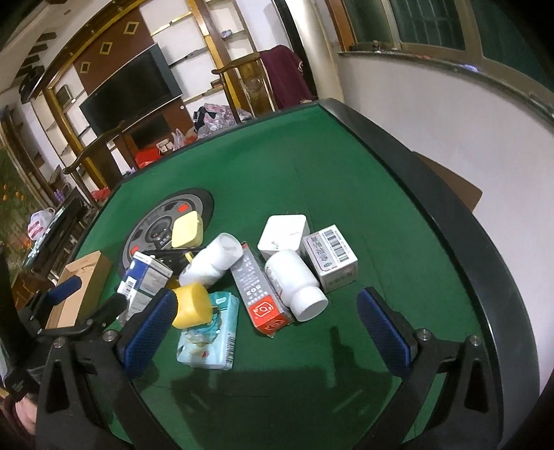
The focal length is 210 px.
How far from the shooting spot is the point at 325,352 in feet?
0.496

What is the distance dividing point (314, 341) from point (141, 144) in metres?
2.647

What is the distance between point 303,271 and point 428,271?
0.126 m

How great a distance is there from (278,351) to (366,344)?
0.075 m

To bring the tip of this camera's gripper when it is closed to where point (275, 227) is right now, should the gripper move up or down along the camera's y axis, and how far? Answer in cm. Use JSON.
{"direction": "up", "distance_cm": 3.8}

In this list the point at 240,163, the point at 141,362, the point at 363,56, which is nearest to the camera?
the point at 141,362

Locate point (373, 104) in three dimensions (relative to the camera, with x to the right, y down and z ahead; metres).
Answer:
(0.803, -0.936, 1.268)

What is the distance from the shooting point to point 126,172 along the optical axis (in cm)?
222.4

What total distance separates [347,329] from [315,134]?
1.296 feet

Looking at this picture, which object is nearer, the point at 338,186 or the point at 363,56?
the point at 338,186

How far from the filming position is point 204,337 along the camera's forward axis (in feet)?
0.581

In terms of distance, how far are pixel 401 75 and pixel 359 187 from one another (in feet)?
3.921

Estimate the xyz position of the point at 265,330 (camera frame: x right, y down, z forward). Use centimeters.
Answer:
(-0.1, 8.4, 16.4)

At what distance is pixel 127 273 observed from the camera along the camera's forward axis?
18.7 centimetres

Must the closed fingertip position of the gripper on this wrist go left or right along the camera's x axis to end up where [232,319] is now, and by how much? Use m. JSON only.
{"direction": "left", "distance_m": 0.033}

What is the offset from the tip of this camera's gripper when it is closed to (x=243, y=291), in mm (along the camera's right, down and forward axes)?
(-22, 20, 57)

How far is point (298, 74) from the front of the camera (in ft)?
3.038

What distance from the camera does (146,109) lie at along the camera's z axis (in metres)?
1.722

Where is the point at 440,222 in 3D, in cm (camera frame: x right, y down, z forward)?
(19.3, -0.7, 17.9)

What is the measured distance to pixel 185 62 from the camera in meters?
1.528

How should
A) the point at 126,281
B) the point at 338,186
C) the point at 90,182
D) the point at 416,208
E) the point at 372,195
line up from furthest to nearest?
the point at 90,182 > the point at 338,186 > the point at 372,195 > the point at 416,208 > the point at 126,281

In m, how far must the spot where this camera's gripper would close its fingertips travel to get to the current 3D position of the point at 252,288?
0.058

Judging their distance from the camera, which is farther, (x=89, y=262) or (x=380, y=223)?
(x=89, y=262)

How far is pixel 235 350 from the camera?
0.577ft

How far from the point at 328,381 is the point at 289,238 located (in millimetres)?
142

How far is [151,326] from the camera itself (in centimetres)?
7.8

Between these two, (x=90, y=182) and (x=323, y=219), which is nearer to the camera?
(x=323, y=219)
